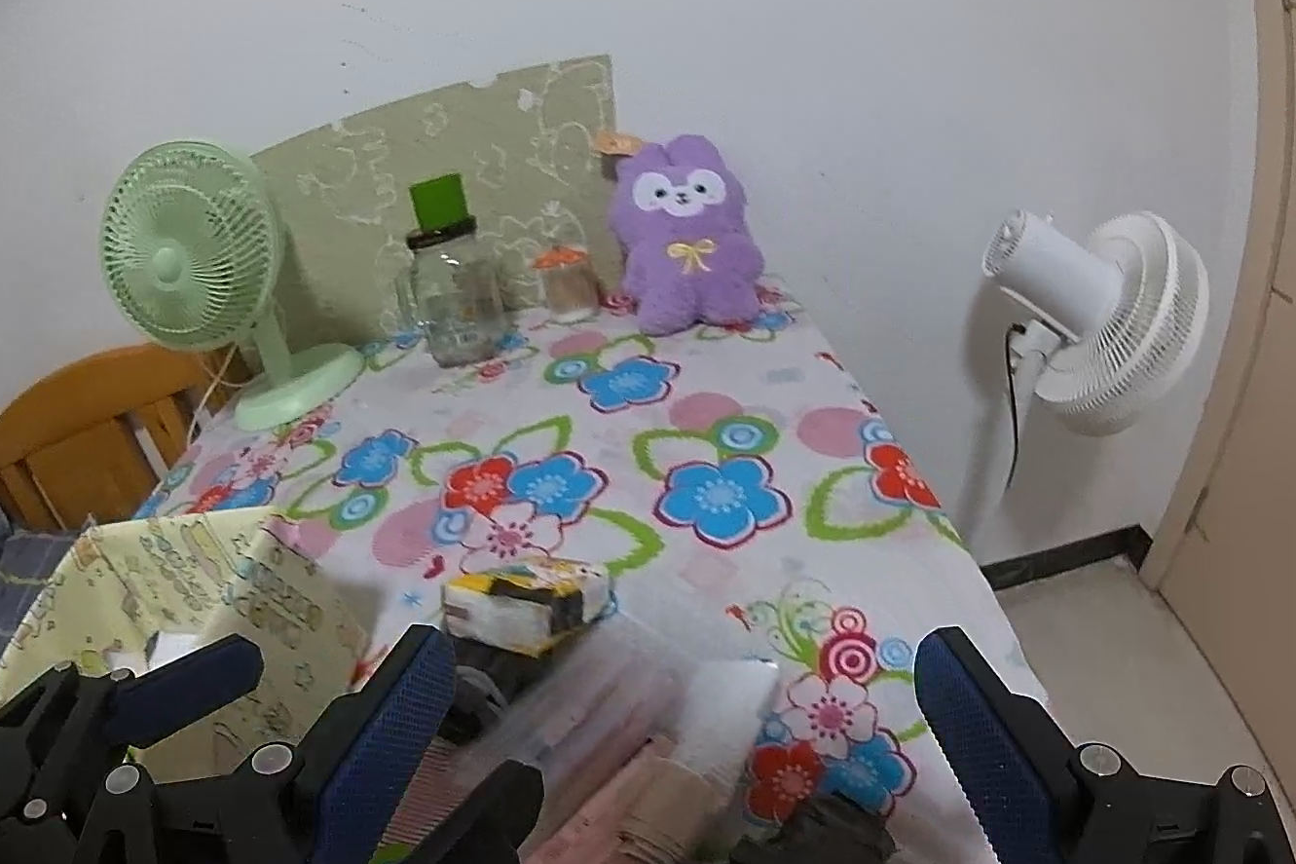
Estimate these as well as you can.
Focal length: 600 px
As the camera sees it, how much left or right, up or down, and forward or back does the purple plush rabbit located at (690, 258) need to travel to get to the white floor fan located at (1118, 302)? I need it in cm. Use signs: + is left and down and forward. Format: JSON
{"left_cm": -47.3, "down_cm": 1.2, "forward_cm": -1.8}

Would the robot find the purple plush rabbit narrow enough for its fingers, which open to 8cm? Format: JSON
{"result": false}

